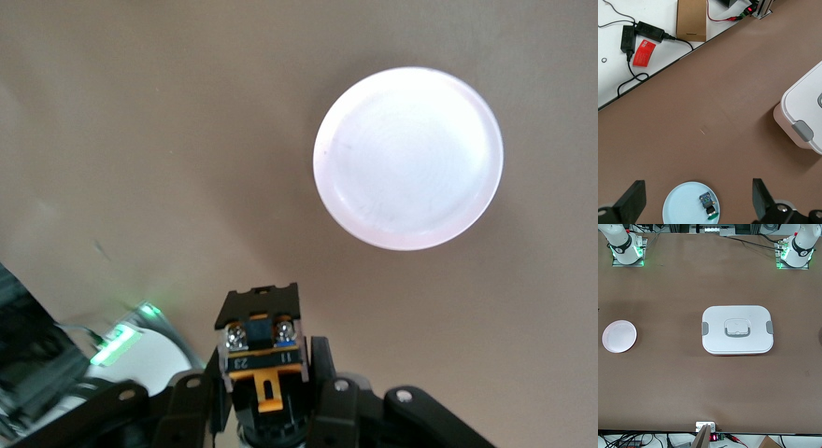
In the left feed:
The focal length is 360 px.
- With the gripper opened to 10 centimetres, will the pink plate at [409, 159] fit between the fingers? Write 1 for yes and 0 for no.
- 0
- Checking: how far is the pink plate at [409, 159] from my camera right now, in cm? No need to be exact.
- Maybe 37 centimetres.
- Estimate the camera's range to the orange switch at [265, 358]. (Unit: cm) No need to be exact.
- Close to 12 centimetres.
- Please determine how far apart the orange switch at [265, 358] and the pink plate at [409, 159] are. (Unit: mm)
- I get 304 millimetres.
